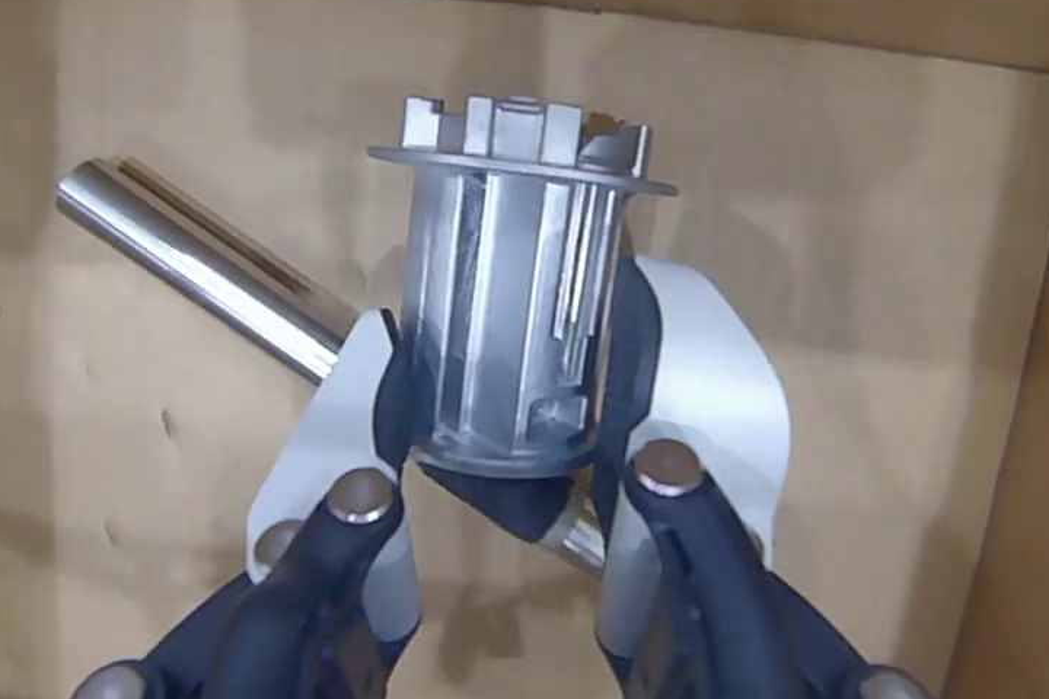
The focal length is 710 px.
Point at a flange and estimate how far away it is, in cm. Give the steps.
Location: (510, 245)
Endpoints: (523, 99), (523, 476)
Span in the image = 476 - 99 = 377 px
True span ~ 5.7 cm
Depth = focal length * true span / span in the image = 710 * 5.7 / 377 = 10.7 cm
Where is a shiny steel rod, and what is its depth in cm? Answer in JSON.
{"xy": [194, 245], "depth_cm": 15.7}
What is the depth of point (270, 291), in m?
0.16
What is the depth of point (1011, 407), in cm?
17.2
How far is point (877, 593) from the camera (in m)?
0.18
